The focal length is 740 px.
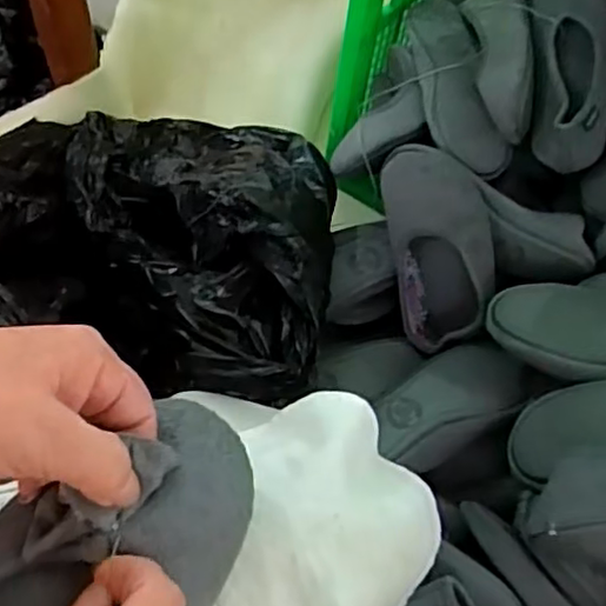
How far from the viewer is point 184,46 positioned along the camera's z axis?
112.9 centimetres

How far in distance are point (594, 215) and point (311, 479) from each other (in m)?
0.578

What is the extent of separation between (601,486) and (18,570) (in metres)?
0.446

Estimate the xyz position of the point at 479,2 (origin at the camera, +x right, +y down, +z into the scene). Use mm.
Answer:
(203, -346, 853)

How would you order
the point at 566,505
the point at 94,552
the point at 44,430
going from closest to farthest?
1. the point at 44,430
2. the point at 94,552
3. the point at 566,505

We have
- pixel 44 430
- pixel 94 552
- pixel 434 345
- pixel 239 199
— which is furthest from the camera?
pixel 434 345

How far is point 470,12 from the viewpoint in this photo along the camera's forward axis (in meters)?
0.843

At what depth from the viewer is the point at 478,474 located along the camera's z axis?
29.88 inches

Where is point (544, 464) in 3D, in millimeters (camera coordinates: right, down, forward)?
(202, 135, 641)

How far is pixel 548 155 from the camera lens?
776 millimetres

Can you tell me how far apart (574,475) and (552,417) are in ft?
0.236

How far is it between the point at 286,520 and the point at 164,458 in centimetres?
7.8

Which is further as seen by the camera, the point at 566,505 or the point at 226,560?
the point at 566,505

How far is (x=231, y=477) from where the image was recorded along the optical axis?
13.14 inches

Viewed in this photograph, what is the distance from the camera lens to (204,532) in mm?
323

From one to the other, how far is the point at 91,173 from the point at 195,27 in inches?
20.64

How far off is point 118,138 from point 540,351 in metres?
0.474

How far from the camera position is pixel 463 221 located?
2.415 feet

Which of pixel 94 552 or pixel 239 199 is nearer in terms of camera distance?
pixel 94 552

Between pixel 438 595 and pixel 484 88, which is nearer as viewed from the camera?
pixel 438 595

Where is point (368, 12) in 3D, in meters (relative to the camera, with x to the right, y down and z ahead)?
(0.072, -0.315, 0.798)

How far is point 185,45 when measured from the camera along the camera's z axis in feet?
3.709

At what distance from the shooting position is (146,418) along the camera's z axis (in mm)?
327
